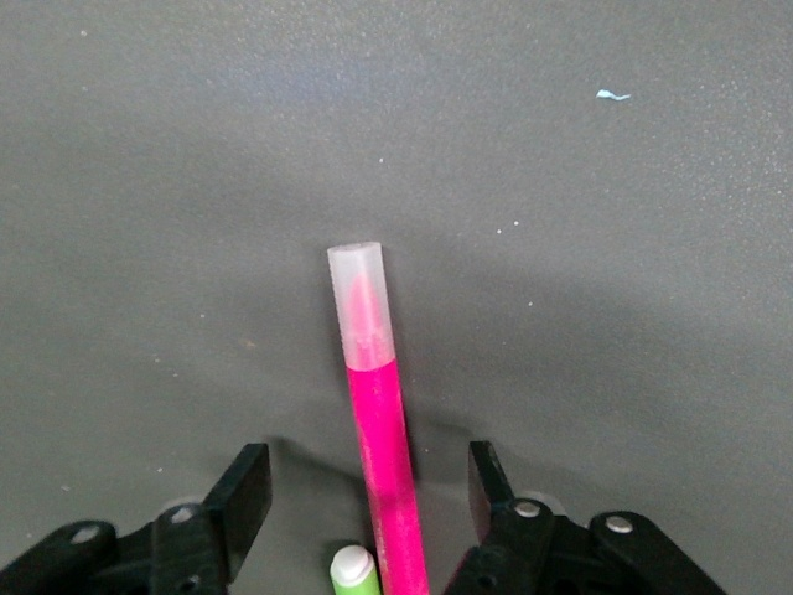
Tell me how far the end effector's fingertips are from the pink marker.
3.6 cm.

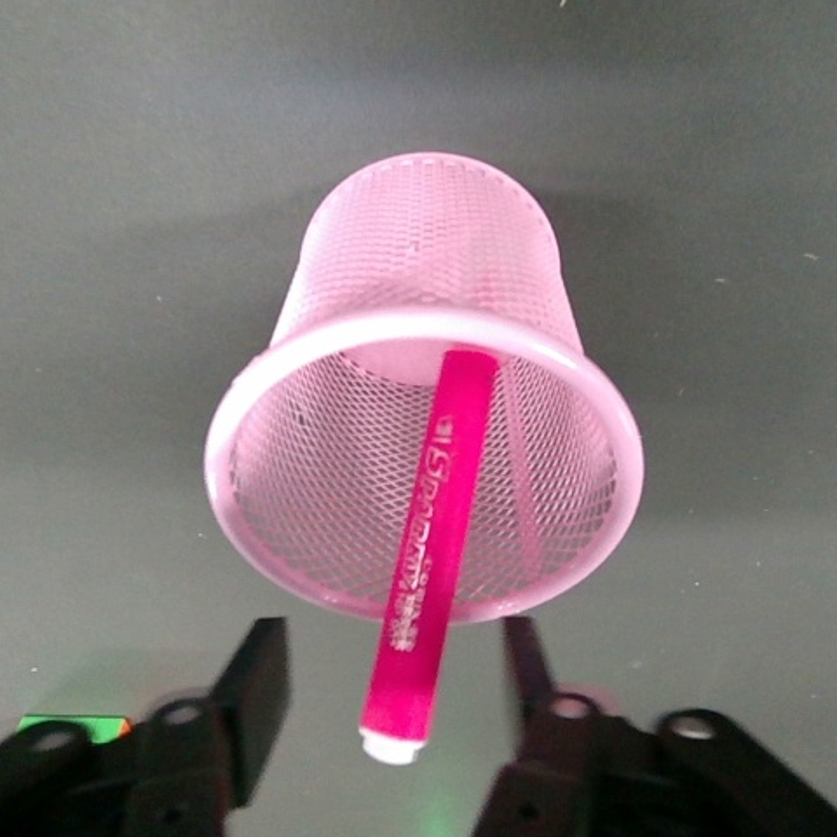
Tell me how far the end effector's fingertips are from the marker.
4.9 cm.

